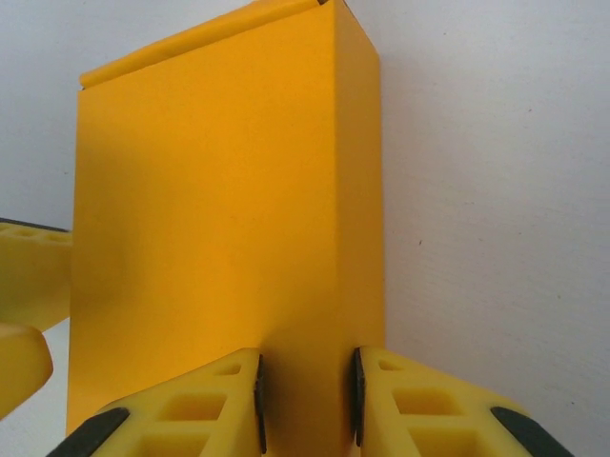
Which one's further back, point column 529, row 383 or point column 72, row 421?
Options: point column 72, row 421 | point column 529, row 383
Answer: point column 72, row 421
From this vantage point, how far off is point column 498, row 307?
Options: 0.34 meters | 0.61 meters | 0.10 meters | 0.19 meters
Answer: 0.10 meters
What is the Euclidean distance between point column 529, row 383 and point column 201, row 96?
Options: 0.05 meters | 0.12 meters | 0.08 meters | 0.18 meters
Answer: 0.12 meters
